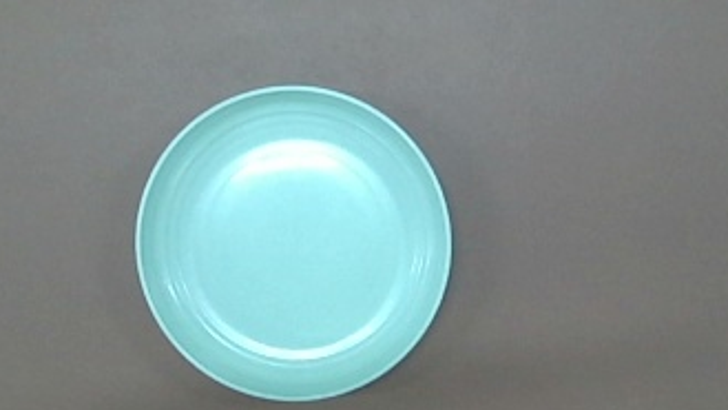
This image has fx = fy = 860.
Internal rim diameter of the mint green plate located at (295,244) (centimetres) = 19
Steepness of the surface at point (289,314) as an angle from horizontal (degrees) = 2
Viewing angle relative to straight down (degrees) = 2
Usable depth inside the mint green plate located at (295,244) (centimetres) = 2
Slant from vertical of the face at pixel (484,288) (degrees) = 90
